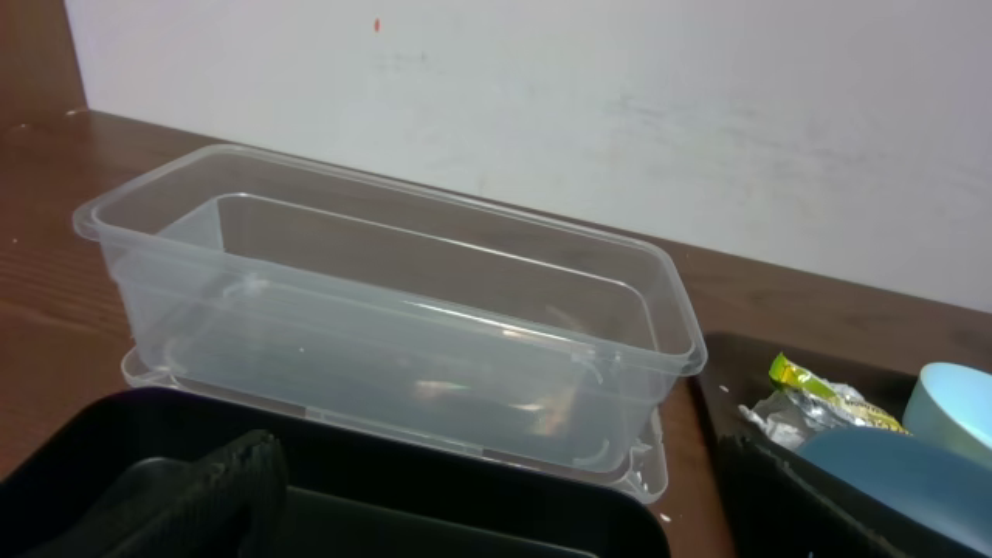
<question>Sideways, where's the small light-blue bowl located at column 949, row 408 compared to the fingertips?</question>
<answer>30.4 cm to the right to line up with the small light-blue bowl located at column 949, row 408.</answer>
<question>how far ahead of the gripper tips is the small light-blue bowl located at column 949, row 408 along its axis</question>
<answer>19.4 cm along the approach axis.</answer>
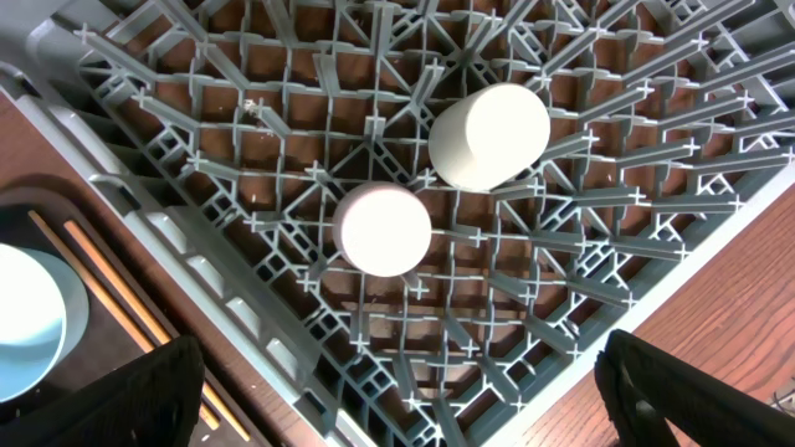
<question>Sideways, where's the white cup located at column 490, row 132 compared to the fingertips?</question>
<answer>6.0 cm to the right to line up with the white cup located at column 490, row 132.</answer>
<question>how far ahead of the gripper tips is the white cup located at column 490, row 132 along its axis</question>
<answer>18.7 cm along the approach axis.</answer>
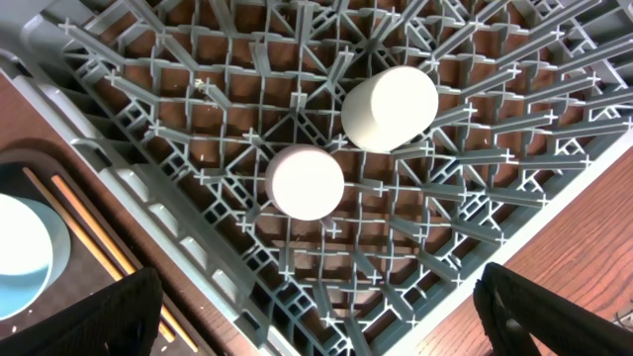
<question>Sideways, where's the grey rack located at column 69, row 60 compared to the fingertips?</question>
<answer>25.3 cm to the left to line up with the grey rack.</answer>
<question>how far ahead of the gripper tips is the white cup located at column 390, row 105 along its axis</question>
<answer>18.7 cm along the approach axis.</answer>
